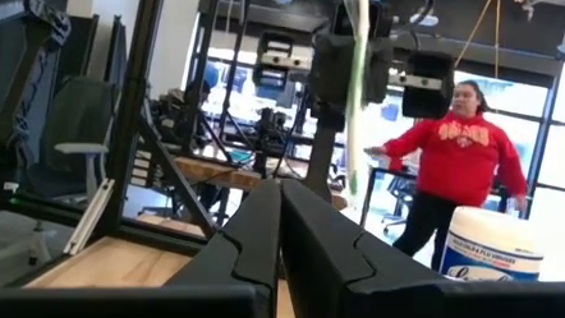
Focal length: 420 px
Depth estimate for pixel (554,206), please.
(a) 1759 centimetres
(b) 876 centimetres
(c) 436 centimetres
(c)
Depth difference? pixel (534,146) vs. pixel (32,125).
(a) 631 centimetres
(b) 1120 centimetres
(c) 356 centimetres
(c)
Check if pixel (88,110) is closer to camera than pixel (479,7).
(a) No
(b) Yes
(b)
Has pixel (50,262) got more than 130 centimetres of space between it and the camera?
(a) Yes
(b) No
(b)
